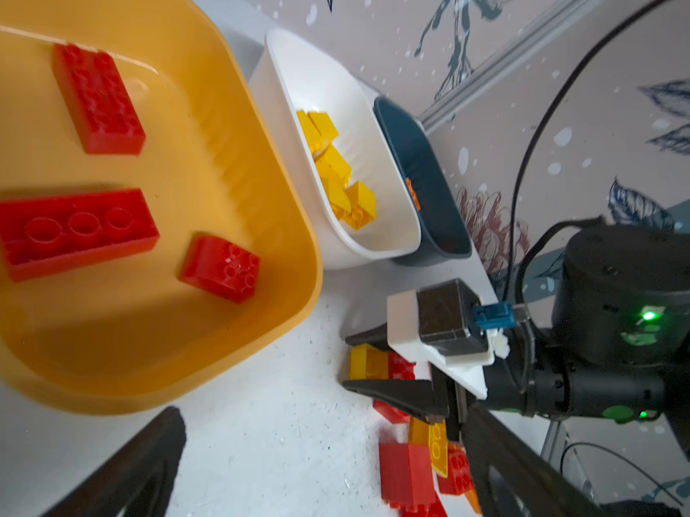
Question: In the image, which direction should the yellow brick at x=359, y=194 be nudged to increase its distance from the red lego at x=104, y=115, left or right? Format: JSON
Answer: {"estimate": "right"}

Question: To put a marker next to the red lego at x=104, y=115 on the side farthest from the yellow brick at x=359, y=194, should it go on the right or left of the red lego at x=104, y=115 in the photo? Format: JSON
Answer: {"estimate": "left"}

